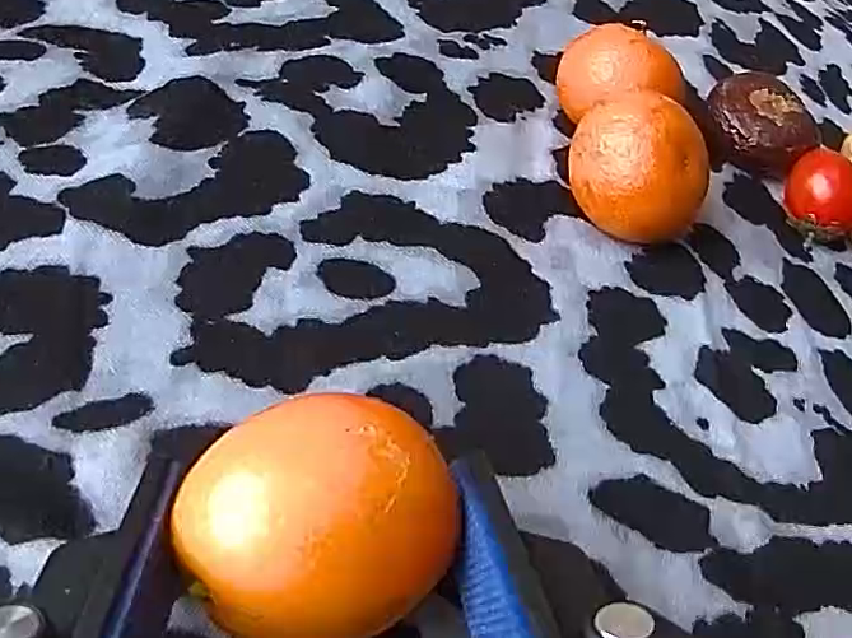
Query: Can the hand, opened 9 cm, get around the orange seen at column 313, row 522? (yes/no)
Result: yes
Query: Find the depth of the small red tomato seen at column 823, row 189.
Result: approx. 20.0 cm
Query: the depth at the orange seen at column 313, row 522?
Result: approx. 9.7 cm
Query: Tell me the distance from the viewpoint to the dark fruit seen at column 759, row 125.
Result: approx. 21.8 cm
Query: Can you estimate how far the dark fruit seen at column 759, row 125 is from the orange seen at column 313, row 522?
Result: approx. 20.2 cm
